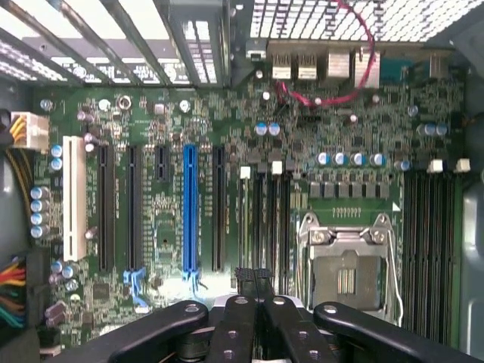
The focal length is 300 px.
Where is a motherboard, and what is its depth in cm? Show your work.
Location: (192, 185)
Opposite edges: (47, 217), (408, 191)
Span in the image = sqrt((408 - 47)^2 + (217 - 191)^2) = 362 px
True span ≈ 27.3 cm
Depth = focal length * true span / span in the image = 300 * 27.3 / 362 = 22.6 cm
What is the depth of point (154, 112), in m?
0.22
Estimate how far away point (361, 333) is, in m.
0.09
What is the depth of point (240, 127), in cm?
22.3
